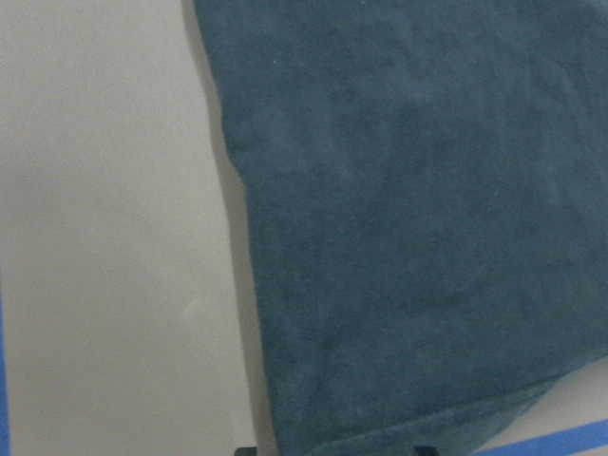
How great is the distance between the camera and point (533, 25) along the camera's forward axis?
20.7 centimetres

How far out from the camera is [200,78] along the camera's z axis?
175mm

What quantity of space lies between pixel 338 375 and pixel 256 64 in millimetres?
126

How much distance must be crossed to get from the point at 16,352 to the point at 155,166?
0.260 feet

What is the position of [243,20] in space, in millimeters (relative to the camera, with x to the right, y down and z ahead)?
(-25, -86, 180)

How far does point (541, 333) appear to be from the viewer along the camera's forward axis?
0.600ft

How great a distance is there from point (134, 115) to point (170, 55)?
0.093 feet

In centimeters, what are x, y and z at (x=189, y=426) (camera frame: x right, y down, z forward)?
(-4.0, 6.9, 15.5)

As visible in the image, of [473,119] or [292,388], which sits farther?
[473,119]

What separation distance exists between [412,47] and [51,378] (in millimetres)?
192

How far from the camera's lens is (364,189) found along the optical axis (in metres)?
0.179

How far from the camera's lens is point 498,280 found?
0.184 metres

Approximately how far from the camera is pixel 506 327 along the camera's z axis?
0.594ft

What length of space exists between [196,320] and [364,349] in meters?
0.064

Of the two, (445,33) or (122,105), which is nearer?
(122,105)

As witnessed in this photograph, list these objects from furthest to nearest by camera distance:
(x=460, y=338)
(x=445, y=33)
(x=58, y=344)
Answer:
(x=445, y=33), (x=460, y=338), (x=58, y=344)

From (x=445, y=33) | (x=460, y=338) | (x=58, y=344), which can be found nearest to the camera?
(x=58, y=344)

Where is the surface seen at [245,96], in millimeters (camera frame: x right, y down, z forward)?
(-23, -53, 175)

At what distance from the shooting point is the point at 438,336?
6.91 inches

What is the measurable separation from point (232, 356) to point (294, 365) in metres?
0.023

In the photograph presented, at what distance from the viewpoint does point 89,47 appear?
16.8 centimetres

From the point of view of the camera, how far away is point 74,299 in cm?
15.4

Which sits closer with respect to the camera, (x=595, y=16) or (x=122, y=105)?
(x=122, y=105)
